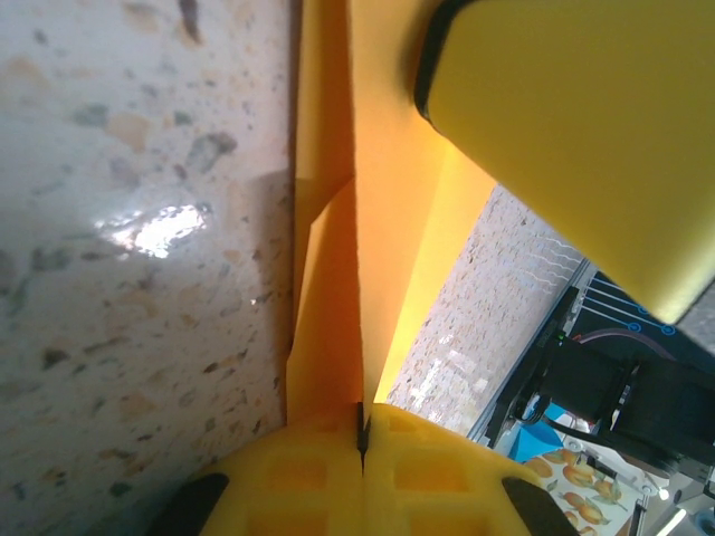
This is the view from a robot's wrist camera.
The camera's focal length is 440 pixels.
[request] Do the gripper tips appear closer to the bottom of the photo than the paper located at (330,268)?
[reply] Yes.
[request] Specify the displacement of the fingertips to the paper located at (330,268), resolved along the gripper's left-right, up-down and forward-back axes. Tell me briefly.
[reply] I'd say 0.5 cm to the left, 4.3 cm up and 0.9 cm back.
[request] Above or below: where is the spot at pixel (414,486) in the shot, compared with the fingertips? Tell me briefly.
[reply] In the shot, the spot at pixel (414,486) is below the fingertips.
